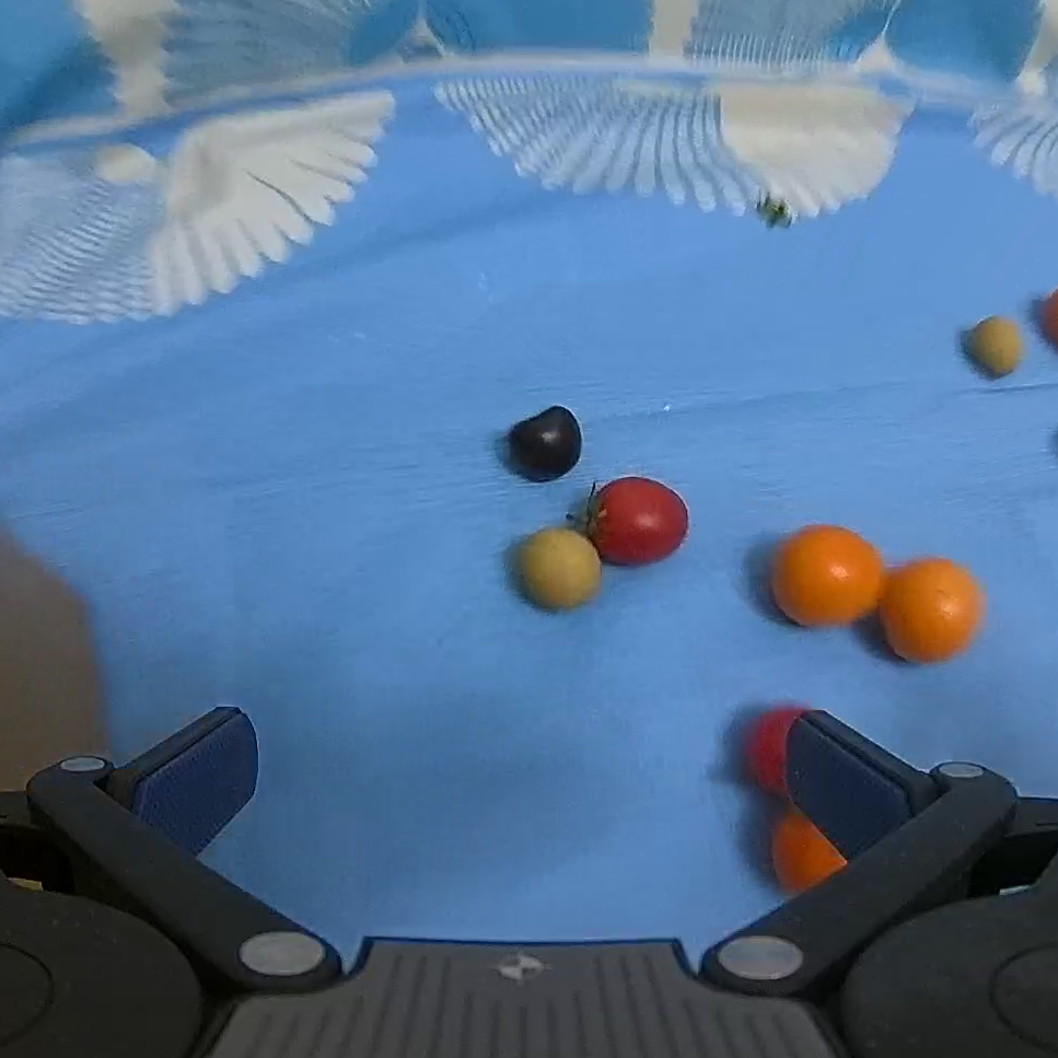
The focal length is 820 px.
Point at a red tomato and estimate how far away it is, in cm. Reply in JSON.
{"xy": [640, 520], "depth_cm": 26.9}
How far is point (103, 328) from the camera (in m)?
0.327
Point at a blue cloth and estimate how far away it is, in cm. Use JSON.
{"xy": [332, 468], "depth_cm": 29.6}
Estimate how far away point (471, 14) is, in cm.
37.7
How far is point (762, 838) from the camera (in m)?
0.236
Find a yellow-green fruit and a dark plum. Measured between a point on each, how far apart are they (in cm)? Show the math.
Yellow-green fruit: pixel (558, 567), depth ≈ 26.3 cm
Dark plum: pixel (545, 443), depth ≈ 28.4 cm
Gap across the image ≈ 4.2 cm
Depth gap = 28.4 - 26.3 = 2.1 cm
Straight-line distance = √(gap across the image² + depth gap²) = √(4.2² + 2.1²) = 4.7 cm
